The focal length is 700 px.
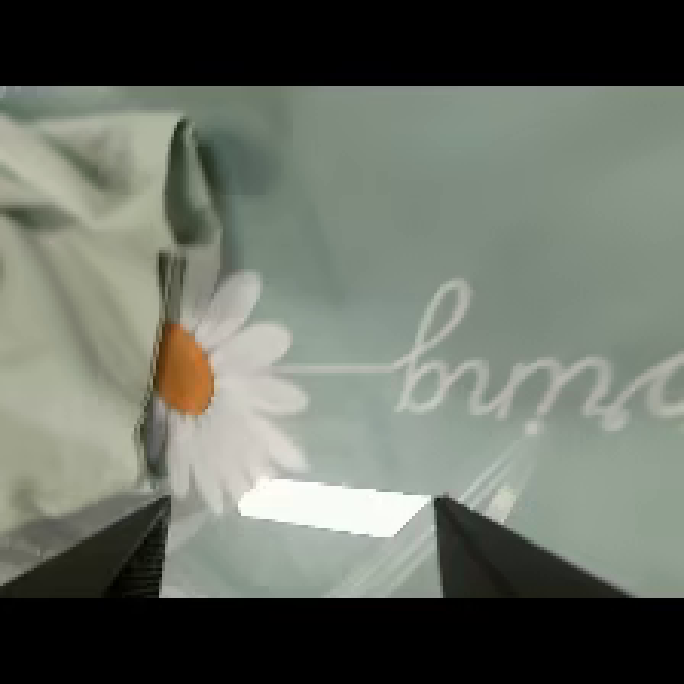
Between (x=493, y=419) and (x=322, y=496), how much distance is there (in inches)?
3.07

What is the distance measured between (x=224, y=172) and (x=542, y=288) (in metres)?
0.106

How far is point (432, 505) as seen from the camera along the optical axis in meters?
0.218

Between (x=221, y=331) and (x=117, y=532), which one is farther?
(x=221, y=331)

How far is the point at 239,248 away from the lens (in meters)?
0.228

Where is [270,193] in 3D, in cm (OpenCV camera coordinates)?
(-0.8, -5.6, 21.2)

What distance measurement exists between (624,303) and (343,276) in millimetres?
78

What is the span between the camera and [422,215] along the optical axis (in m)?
0.182

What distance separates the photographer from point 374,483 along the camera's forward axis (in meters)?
0.230

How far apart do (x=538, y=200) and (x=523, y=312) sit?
0.028 meters

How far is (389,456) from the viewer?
0.221 metres

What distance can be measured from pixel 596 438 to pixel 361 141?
97mm

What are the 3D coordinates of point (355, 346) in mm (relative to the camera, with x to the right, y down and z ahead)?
(18, -10, 213)

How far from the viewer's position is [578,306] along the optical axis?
0.164 metres

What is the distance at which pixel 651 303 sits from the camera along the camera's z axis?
0.154 meters

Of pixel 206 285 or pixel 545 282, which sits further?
pixel 206 285

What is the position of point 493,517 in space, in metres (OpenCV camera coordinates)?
(0.057, 0.040, 0.205)

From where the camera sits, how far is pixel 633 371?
162 millimetres

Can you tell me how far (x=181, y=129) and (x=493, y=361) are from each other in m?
0.116

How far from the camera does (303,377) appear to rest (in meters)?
0.232
